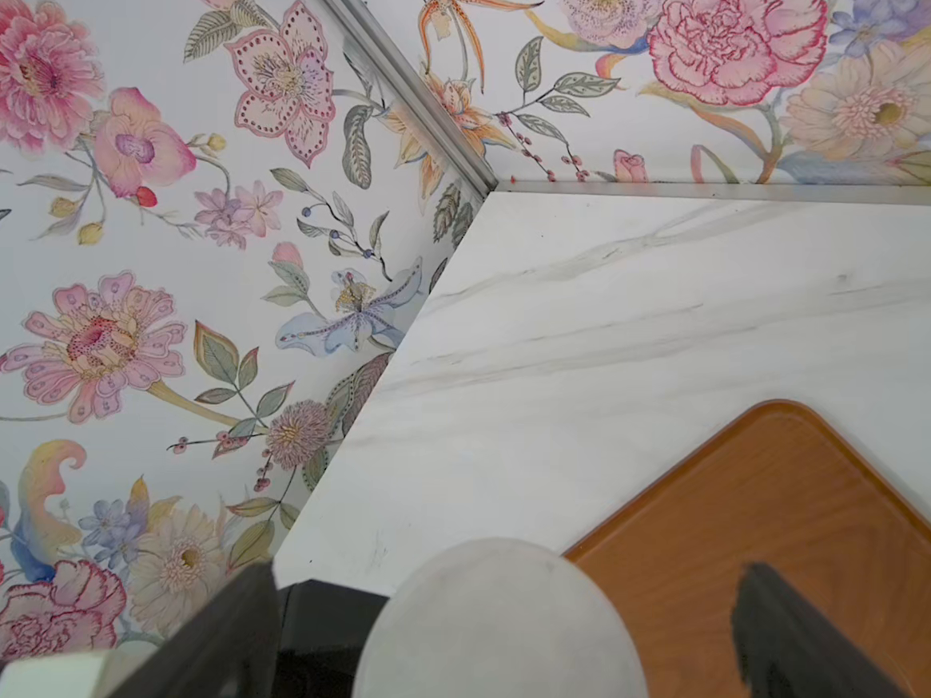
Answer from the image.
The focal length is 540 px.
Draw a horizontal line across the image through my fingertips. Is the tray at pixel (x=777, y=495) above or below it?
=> Above
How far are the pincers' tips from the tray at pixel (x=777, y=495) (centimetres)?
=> Approx. 37.1 cm
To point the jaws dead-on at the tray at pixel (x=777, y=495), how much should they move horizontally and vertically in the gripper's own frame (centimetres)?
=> 19.8 cm to the right / 21.1 cm down
